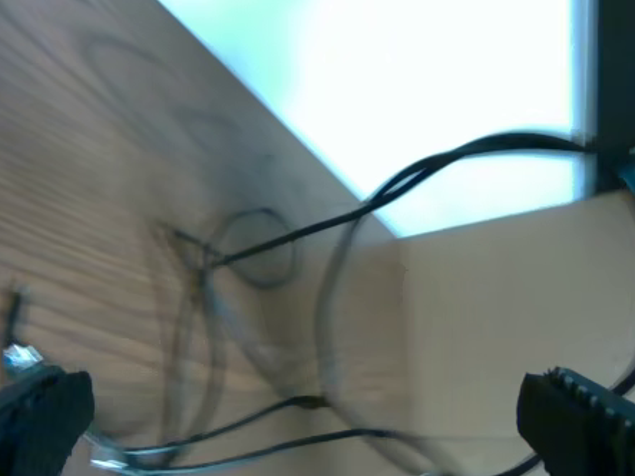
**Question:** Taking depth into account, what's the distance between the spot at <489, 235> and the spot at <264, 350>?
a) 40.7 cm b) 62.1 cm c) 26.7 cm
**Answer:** b

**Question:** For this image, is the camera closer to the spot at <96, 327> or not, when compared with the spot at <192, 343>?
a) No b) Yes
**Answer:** b

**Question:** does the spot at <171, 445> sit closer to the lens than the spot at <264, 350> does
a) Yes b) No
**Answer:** a

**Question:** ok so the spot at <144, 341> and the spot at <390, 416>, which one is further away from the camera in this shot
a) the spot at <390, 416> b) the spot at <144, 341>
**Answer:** a

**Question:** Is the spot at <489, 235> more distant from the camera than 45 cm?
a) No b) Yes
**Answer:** b

